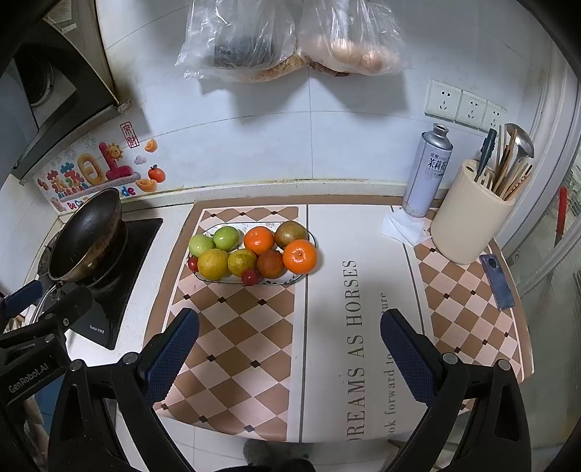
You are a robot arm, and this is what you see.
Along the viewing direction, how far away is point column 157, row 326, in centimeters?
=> 39.1 cm.
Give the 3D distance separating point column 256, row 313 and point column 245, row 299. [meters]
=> 0.038 m.
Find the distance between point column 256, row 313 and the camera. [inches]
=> 15.9 in.
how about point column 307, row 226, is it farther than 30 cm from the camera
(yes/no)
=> Yes.
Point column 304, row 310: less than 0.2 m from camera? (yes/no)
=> No.
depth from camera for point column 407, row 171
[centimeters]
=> 51.1 cm.
